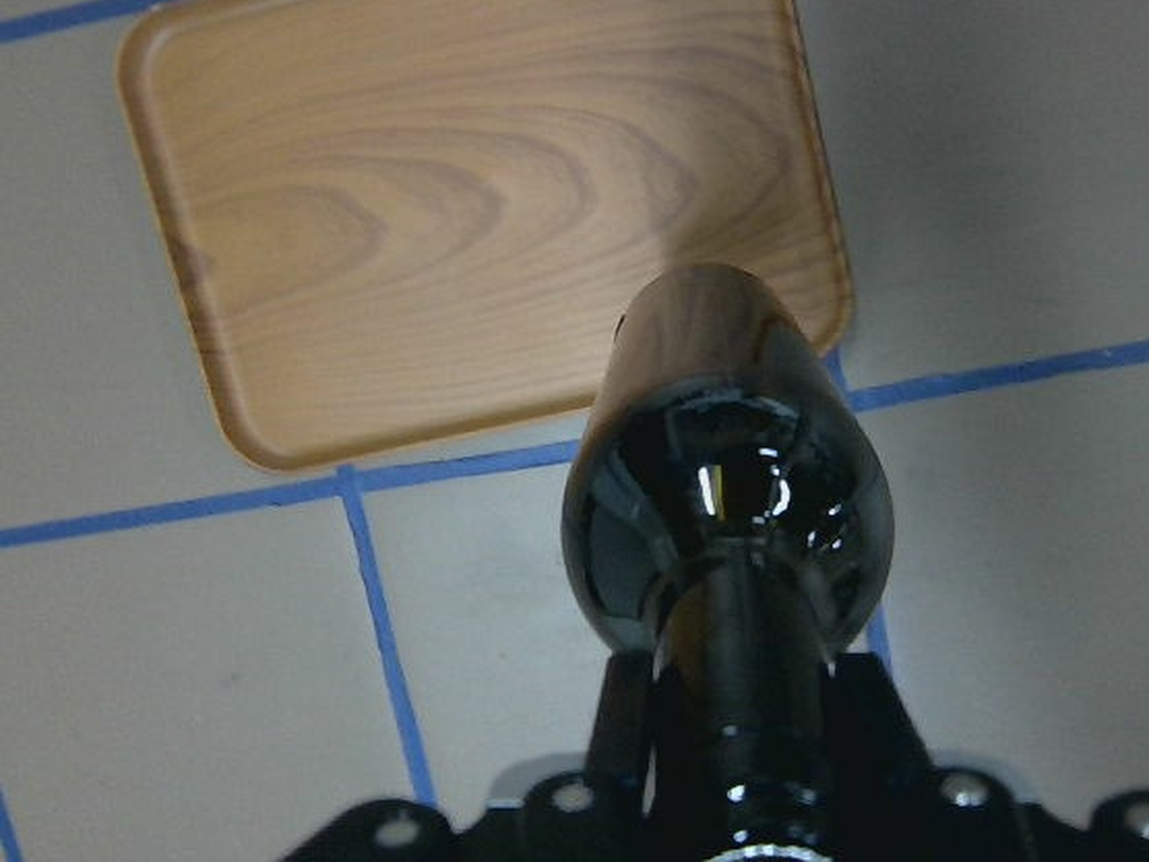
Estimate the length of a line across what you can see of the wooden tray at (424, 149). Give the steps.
Physical size ≈ 31.3 cm
Edge pixels: (169, 253), (809, 93)
Size in the image = √((809 − 169)² + (253 − 93)²) = 660 px
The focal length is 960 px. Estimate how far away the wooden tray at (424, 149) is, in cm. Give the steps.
Depth = focal length × physical size / size in the image = 960 × 31.3 / 660 = 45.5 cm
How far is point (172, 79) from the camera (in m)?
0.449
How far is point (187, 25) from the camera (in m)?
0.444
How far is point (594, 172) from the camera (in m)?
0.441
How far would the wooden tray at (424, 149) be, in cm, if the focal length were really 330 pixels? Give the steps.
Depth = focal length × physical size / size in the image = 330 × 31.3 / 660 = 15.7 cm
